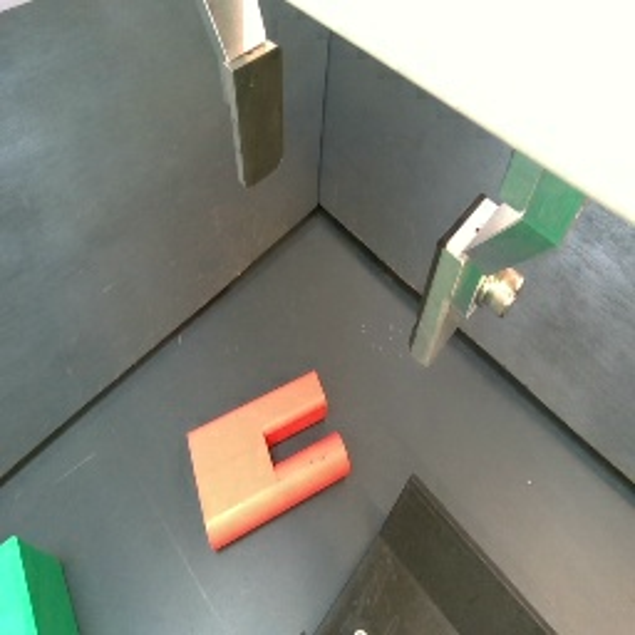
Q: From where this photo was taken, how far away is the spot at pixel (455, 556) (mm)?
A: Approximately 234 millimetres.
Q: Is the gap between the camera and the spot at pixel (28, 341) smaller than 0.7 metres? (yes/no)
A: yes
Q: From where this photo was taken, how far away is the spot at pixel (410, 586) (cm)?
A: Roughly 24.6 centimetres from the viewpoint.
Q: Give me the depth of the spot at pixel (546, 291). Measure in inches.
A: About 11.9 inches from the camera.
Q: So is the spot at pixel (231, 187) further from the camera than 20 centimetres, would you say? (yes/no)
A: yes
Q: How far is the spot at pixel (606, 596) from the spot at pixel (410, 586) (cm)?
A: ~12.9 centimetres
